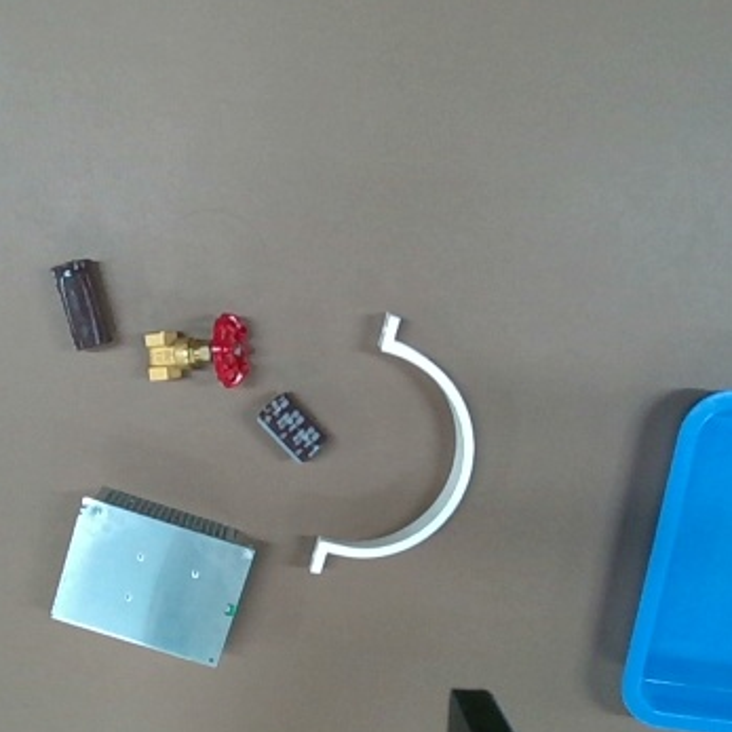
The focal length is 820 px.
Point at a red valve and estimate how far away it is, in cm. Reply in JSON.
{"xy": [230, 347], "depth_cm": 56.5}
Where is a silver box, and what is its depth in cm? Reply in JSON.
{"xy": [155, 574], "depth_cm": 59.8}
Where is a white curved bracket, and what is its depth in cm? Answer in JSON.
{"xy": [408, 536], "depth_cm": 60.7}
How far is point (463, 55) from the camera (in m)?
0.563
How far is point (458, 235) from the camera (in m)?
0.585
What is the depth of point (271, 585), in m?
0.638
